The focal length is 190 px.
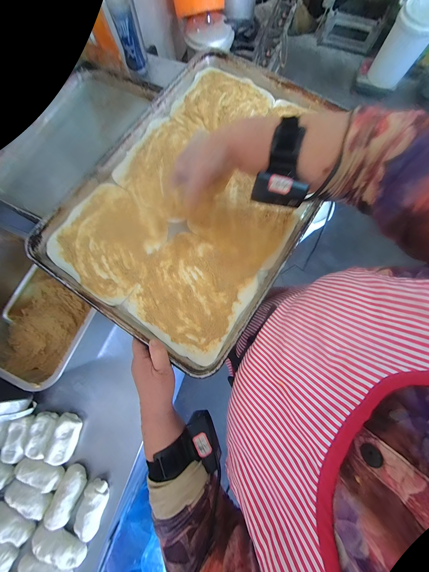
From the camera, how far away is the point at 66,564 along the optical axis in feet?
1.289

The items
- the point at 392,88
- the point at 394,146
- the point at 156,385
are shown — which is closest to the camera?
the point at 394,146

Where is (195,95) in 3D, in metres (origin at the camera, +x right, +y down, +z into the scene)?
(-0.043, -0.429, 0.421)

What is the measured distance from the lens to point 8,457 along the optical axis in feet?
1.404

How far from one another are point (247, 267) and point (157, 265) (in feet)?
0.538

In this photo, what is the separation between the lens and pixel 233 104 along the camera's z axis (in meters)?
0.409

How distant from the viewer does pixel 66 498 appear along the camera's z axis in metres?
0.412

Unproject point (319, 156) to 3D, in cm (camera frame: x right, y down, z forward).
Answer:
(12.7, -15.8, 22.7)

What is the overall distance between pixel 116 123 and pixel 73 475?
0.829 meters

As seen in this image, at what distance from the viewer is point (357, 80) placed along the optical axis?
1.625 metres

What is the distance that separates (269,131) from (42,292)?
0.646 metres

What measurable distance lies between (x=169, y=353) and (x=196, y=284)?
12.3cm

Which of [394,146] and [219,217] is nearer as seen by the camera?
[394,146]

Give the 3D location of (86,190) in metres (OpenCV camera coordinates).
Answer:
(-0.251, -0.188, 0.365)

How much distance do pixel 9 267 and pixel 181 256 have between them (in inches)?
20.74

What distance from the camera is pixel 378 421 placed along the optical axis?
0.437 feet

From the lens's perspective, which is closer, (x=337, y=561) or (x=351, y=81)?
(x=337, y=561)

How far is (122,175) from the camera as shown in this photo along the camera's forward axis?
1.245ft

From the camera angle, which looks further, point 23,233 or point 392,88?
point 392,88

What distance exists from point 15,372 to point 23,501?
0.314 m

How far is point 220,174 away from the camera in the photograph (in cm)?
26.3

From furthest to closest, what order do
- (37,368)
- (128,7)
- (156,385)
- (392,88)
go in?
(392,88)
(128,7)
(37,368)
(156,385)

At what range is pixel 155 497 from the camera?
0.239 metres
